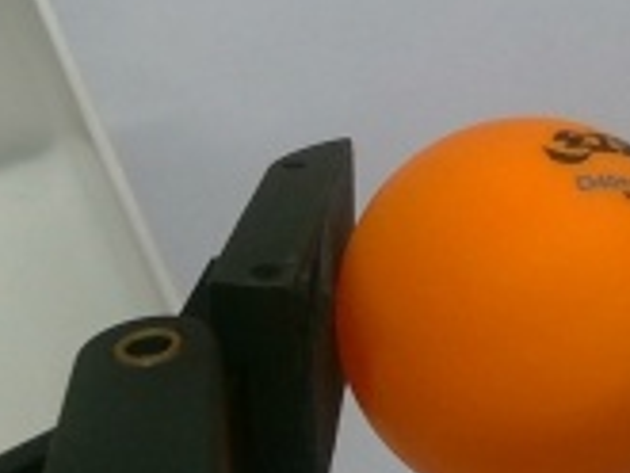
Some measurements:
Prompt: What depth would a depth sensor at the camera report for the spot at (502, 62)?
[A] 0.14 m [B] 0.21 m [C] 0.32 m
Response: C

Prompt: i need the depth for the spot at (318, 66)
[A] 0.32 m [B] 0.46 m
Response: A

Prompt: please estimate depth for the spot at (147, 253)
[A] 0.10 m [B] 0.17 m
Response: B

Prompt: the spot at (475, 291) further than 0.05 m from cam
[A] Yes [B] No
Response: A

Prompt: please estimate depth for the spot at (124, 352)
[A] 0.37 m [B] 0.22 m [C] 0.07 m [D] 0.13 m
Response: C

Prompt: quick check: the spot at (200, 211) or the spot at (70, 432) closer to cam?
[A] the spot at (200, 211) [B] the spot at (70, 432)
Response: B

